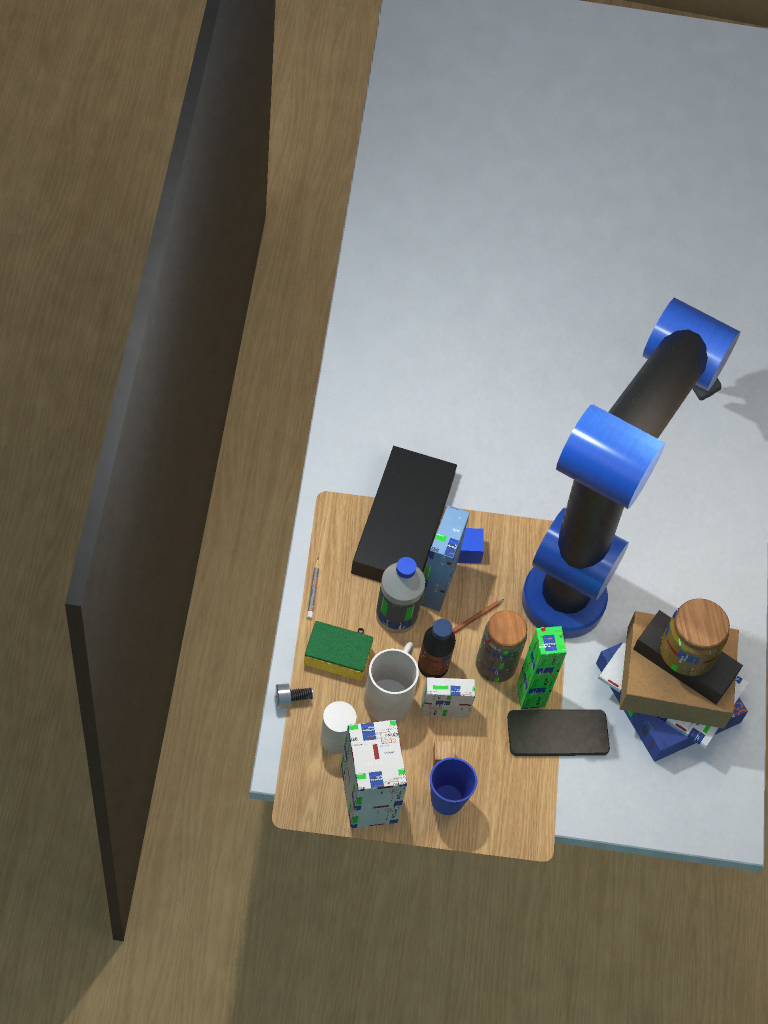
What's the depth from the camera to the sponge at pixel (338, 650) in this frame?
About 2.82 m
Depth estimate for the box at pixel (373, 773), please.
About 2.60 m
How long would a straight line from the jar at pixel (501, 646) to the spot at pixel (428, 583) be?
About 0.17 m
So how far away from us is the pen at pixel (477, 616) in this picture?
About 2.91 m
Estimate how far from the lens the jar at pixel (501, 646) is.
About 2.75 m
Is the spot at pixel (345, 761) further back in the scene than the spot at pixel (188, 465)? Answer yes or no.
No
